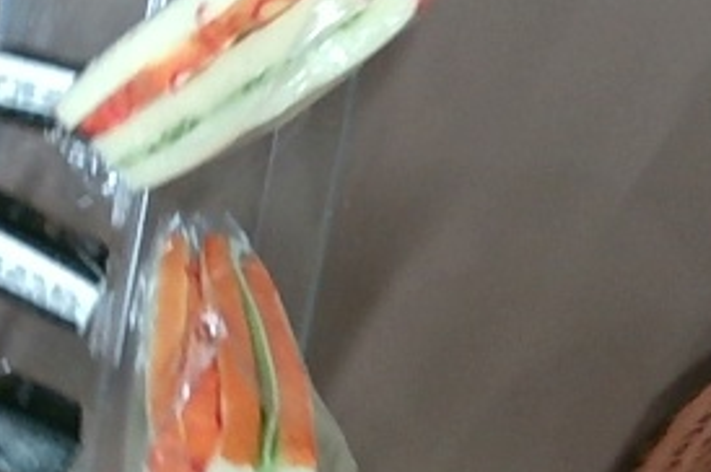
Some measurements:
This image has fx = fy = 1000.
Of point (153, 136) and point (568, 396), point (568, 396) is lower.
